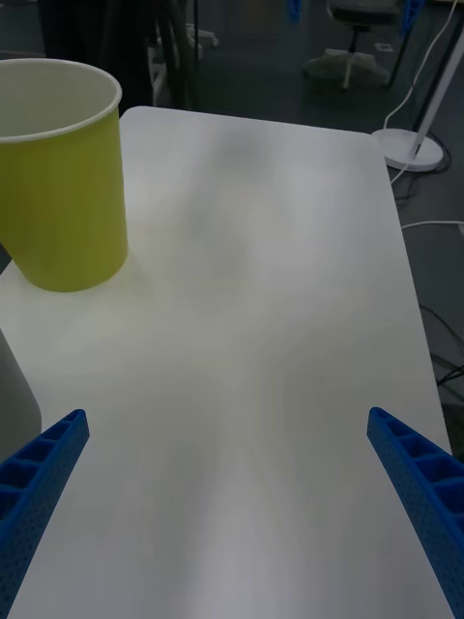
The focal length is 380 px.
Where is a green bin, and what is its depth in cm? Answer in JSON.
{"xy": [63, 184], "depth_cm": 39.6}
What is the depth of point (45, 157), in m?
0.36
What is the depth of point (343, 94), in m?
2.92
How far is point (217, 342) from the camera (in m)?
0.49
